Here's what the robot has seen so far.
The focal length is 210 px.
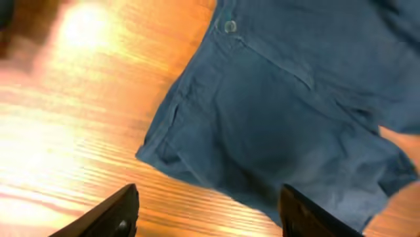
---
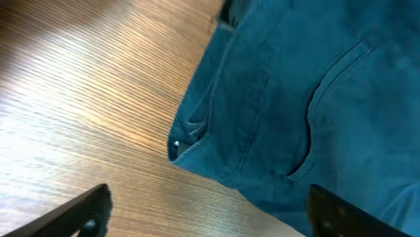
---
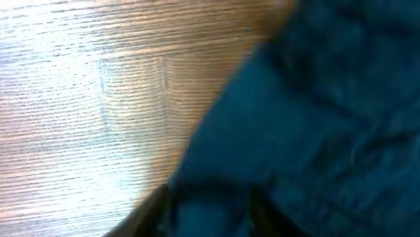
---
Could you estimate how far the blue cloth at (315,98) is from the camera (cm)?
13.0 centimeters
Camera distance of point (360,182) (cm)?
15.6 centimeters
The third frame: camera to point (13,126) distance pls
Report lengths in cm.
12.1 centimeters
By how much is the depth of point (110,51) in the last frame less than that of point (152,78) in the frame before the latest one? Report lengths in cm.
6.2 centimeters
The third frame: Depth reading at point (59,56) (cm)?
11.2 centimeters
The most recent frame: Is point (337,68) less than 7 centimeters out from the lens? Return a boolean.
false
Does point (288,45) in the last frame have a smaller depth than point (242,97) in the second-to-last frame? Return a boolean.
true
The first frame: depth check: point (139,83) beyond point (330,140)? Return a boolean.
false
